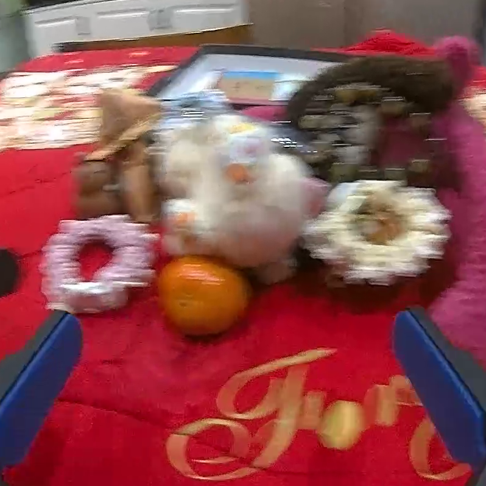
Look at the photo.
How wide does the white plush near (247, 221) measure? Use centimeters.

Around 5.9 centimeters

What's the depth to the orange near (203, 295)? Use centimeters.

Around 15.5 centimeters

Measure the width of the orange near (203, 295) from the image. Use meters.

Around 0.040 meters

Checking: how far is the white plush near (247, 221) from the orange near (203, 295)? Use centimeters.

Around 3.7 centimeters

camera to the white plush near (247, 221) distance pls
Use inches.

Around 5.9 inches

